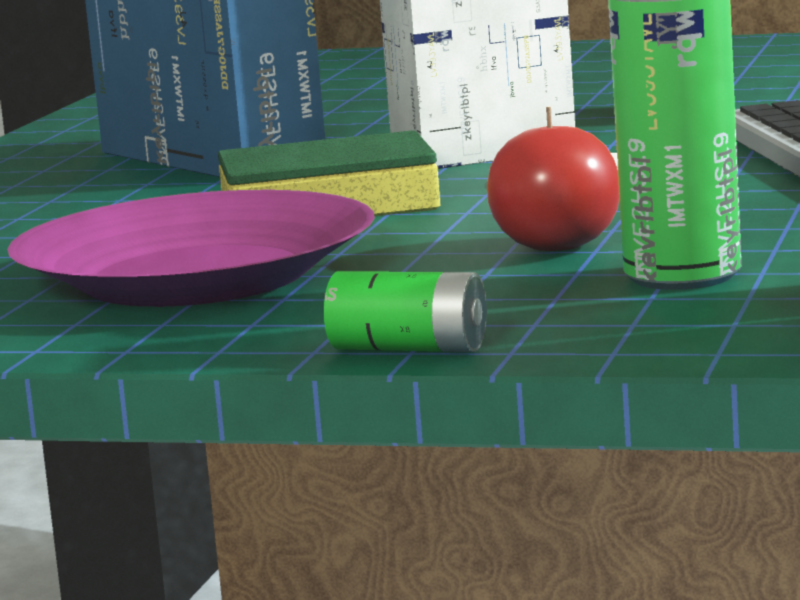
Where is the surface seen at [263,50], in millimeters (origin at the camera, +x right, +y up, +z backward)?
(-78, 142, -1360)

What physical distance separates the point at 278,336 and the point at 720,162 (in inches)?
8.19

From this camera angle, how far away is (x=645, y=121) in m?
1.04

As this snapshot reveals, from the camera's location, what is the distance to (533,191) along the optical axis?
1117mm

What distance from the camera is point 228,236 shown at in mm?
1204

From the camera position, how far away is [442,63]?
1347 millimetres

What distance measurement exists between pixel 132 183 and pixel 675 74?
45.3cm

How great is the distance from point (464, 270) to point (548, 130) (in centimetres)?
7.8

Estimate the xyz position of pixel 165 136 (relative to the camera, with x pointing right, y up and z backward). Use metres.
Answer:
(-0.140, 0.098, -1.426)

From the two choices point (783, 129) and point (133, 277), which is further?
point (783, 129)

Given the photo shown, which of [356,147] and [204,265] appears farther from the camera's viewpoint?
[356,147]

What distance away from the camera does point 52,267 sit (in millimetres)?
1140

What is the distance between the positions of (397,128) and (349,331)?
42.3 centimetres

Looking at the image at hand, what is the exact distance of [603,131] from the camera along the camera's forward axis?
1.43 metres

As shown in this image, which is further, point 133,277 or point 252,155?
point 252,155

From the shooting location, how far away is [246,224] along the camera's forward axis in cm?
120.9

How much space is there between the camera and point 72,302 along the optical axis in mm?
1125
